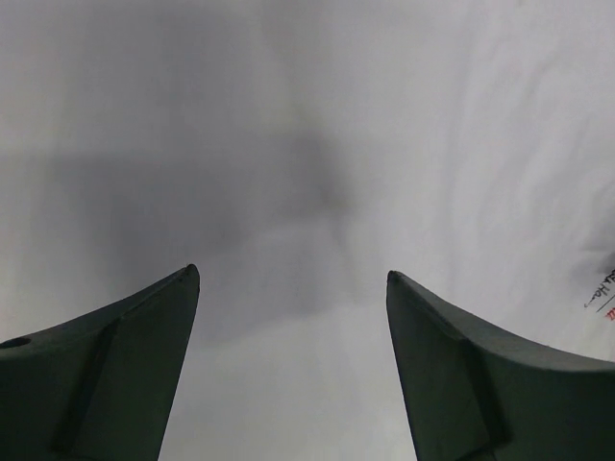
What's the front-to-back distance from point (x=126, y=83) to point (x=329, y=169), relative to the camera? Report lengths in inches. Answer: 2.2 inches
What's the depth of point (x=326, y=84) in this frame? Report lengths in inches. Answer: 6.8 inches
Calculate the distance from point (x=446, y=268) to point (x=172, y=388). Report lengths in inches. Answer: 8.3 inches
